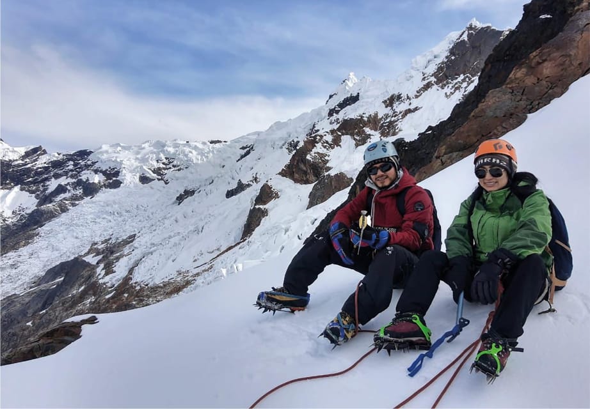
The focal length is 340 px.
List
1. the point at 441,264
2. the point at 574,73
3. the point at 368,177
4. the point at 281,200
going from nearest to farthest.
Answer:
1. the point at 441,264
2. the point at 368,177
3. the point at 574,73
4. the point at 281,200

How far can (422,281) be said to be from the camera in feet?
8.40

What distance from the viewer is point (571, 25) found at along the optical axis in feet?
34.8

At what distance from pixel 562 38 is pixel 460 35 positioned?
57627mm

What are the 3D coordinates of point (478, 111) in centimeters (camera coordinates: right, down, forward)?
(638, -323, 1168)

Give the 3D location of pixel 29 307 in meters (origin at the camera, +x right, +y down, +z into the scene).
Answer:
(-52.91, 20.44, 67.06)

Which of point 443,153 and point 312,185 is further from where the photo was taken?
point 312,185

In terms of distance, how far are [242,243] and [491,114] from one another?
1112 inches

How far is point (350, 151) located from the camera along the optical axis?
48.6 metres

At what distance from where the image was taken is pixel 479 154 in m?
2.71

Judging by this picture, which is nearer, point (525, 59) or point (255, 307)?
point (255, 307)

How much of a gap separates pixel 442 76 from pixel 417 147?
43.3 metres

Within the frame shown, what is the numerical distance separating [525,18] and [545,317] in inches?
681

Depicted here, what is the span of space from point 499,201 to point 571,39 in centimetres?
1126

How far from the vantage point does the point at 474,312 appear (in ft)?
8.69

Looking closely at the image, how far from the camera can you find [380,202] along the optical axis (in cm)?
353

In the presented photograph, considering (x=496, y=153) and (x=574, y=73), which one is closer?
(x=496, y=153)

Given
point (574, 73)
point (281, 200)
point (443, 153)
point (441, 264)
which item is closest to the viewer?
point (441, 264)

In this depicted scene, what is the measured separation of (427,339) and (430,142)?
1555cm

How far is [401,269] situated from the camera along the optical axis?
307cm

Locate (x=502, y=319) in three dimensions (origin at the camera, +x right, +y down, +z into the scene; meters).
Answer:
(1.27, 0.70, 2.06)

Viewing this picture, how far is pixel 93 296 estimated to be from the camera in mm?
54562

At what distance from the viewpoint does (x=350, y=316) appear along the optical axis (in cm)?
277
